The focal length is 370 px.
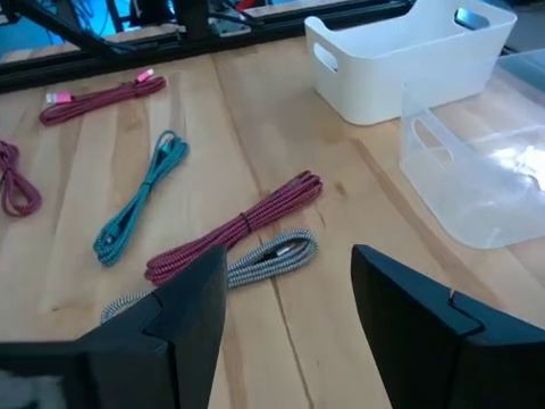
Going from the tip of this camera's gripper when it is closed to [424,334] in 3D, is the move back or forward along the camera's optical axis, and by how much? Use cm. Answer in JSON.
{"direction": "back", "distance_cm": 3.8}

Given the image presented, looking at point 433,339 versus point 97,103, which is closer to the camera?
point 433,339

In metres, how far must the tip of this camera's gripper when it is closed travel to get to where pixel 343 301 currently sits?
0.16

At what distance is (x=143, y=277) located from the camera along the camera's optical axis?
0.922ft

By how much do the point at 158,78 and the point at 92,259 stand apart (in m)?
0.31

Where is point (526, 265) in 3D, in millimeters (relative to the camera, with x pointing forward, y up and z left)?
(265, -43, -180)

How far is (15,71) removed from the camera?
55.8cm

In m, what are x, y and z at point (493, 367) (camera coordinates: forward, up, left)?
(0.055, -0.024, -0.032)

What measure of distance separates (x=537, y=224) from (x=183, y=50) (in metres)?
0.52

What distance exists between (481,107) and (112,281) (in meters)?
0.41

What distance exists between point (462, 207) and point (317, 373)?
0.15 metres

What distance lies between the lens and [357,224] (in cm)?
30.4

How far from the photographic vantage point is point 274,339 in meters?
0.24

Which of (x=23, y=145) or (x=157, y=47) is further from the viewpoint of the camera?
(x=157, y=47)

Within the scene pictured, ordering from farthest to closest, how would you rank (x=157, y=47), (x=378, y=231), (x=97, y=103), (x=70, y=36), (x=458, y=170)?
(x=157, y=47), (x=70, y=36), (x=97, y=103), (x=378, y=231), (x=458, y=170)

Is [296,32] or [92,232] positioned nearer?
[92,232]

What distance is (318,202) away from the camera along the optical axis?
1.065ft

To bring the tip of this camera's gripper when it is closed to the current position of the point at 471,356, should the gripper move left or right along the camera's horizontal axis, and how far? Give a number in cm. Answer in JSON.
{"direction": "right", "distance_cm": 2.4}

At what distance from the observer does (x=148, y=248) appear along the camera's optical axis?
302mm

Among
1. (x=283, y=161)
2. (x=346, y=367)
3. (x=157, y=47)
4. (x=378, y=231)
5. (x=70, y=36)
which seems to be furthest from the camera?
(x=157, y=47)

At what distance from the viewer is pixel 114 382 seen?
38 mm

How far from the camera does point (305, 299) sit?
25.9cm

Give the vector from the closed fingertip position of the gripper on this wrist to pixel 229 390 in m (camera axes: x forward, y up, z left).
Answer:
(0.110, -0.093, 0.033)

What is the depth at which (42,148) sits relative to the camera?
0.42m

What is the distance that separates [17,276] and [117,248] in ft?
0.28

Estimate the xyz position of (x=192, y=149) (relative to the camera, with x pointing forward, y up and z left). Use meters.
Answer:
(0.398, 0.060, 0.087)

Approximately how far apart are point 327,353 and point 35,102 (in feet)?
1.71
